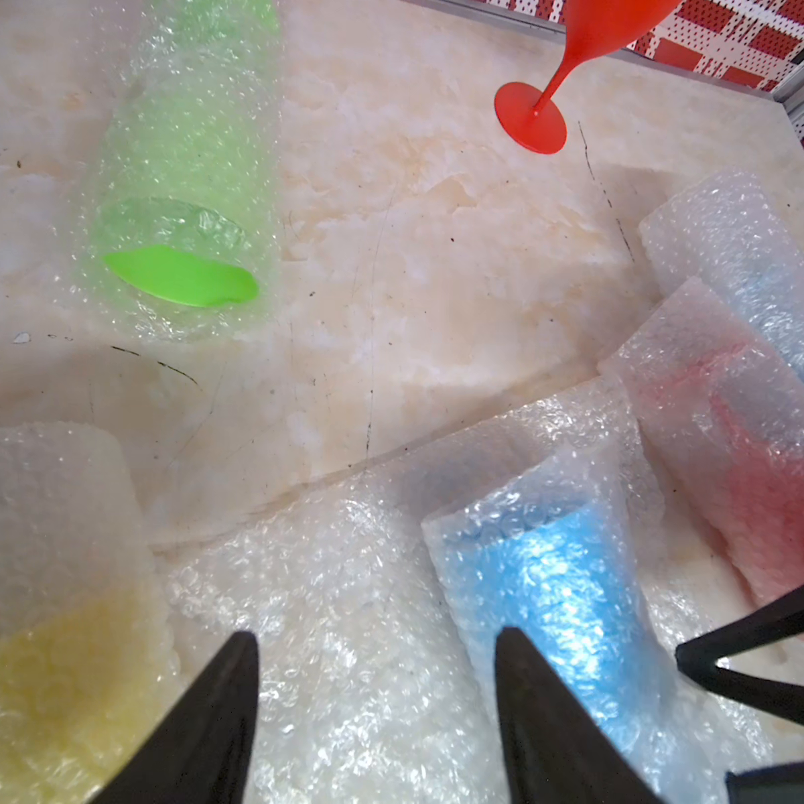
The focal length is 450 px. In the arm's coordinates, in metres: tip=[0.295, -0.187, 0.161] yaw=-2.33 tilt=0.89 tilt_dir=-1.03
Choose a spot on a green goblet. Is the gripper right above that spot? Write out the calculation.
Green goblet: pixel (183, 141)
Spot straight below the gripper: (284, 616)
Offset right in the picture ≈ -0.068 m
Offset up in the picture ≈ 0.184 m
Picture right, in the arm's axes = (cos(yaw), sin(yaw)) = (cos(-2.33), sin(-2.33)) = (-0.688, -0.725)
Picture up, in the arm's axes = (-sin(yaw), cos(yaw)) = (0.725, -0.688)
Move = offset right × picture right + offset up × picture up = -0.068 × (-0.688, -0.725) + 0.184 × (0.725, -0.688) = (0.180, -0.077) m
Goal = tip + move = (0.295, -0.187) + (0.180, -0.077) = (0.475, -0.264) m
Distance to move = √(0.180² + (-0.077)²) = 0.196 m
Lined up (within 0.02 m)? 0.196 ≥ 0.02, so no
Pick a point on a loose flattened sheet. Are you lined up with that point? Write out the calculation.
Loose flattened sheet: pixel (336, 591)
Spot straight below the gripper: (284, 616)
Offset right in the picture ≈ 0.025 m
Offset up in the picture ≈ 0.010 m
Picture right, in the arm's axes = (cos(yaw), sin(yaw)) = (cos(-2.33), sin(-2.33)) = (-0.688, -0.725)
Picture up, in the arm's axes = (-sin(yaw), cos(yaw)) = (0.725, -0.688)
Move = offset right × picture right + offset up × picture up = 0.025 × (-0.688, -0.725) + 0.010 × (0.725, -0.688) = (-0.010, -0.025) m
Goal = tip + move = (0.295, -0.187) + (-0.010, -0.025) = (0.285, -0.212) m
Distance to move = √((-0.010)² + (-0.025)²) = 0.027 m
Lined up (within 0.02 m)? 0.027 ≥ 0.02, so no
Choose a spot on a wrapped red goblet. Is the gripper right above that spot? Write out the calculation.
Wrapped red goblet: pixel (767, 473)
Spot straight below the gripper: (284, 616)
Offset right in the picture ≈ 0.279 m
Offset up in the picture ≈ 0.072 m
Picture right, in the arm's axes = (cos(yaw), sin(yaw)) = (cos(-2.33), sin(-2.33)) = (-0.688, -0.725)
Picture up, in the arm's axes = (-sin(yaw), cos(yaw)) = (0.725, -0.688)
Move = offset right × picture right + offset up × picture up = 0.279 × (-0.688, -0.725) + 0.072 × (0.725, -0.688) = (-0.140, -0.252) m
Goal = tip + move = (0.295, -0.187) + (-0.140, -0.252) = (0.155, -0.439) m
Distance to move = √((-0.140)² + (-0.252)²) = 0.288 m
Lined up (within 0.02 m)? 0.288 ≥ 0.02, so no
